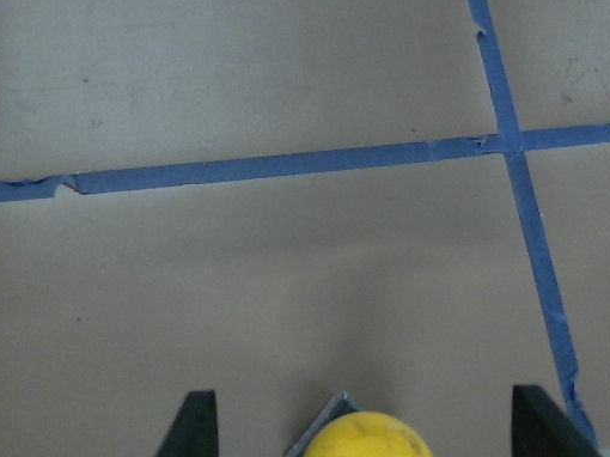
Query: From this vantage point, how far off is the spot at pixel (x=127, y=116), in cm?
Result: 25.2 cm
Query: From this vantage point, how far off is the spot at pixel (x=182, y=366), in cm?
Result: 22.7 cm
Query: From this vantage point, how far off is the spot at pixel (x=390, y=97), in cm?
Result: 26.1 cm
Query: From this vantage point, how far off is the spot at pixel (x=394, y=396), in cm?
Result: 22.9 cm
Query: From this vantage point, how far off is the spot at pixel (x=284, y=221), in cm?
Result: 24.4 cm
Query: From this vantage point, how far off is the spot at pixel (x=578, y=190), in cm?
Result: 25.5 cm
